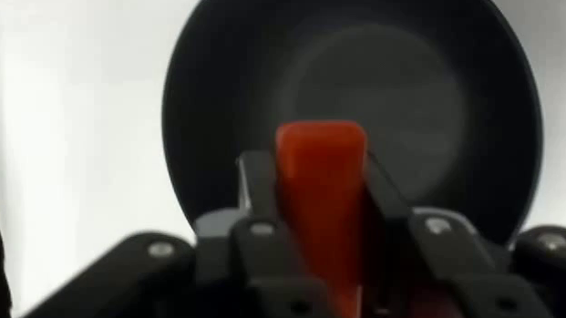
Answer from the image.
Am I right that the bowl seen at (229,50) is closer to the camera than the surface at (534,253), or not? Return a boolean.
False
